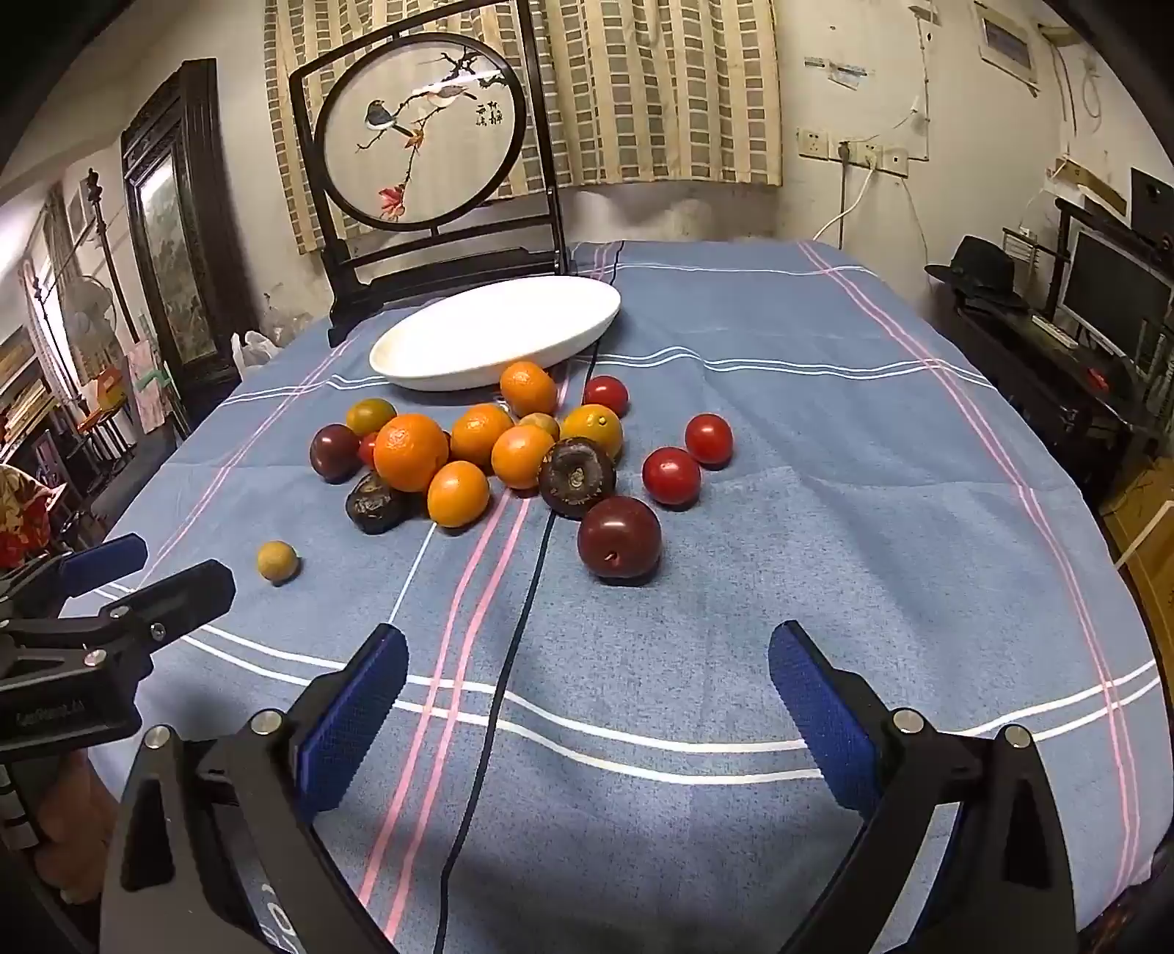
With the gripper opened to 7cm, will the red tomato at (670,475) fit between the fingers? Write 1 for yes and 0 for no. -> 1
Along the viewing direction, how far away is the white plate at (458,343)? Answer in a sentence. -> The range from the camera to the white plate at (458,343) is 45.7cm.
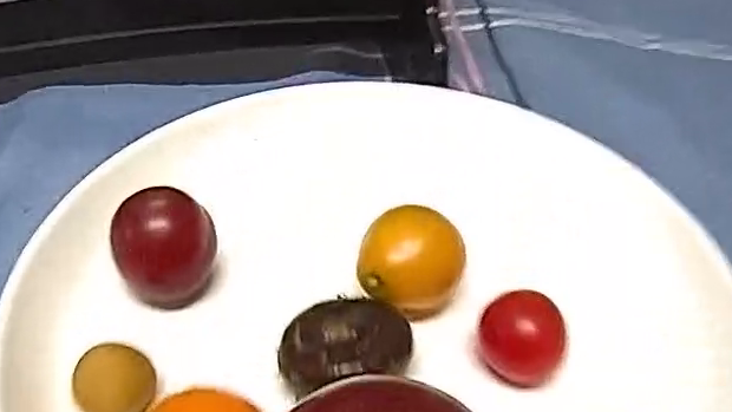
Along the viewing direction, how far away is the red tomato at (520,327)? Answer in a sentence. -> The range from the camera to the red tomato at (520,327) is 23.1cm.
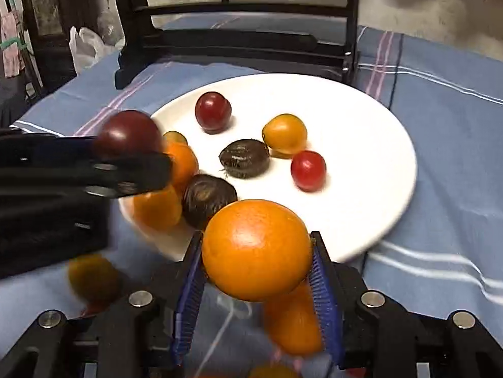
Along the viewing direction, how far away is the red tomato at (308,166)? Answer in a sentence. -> The range from the camera to the red tomato at (308,166) is 24.4cm.
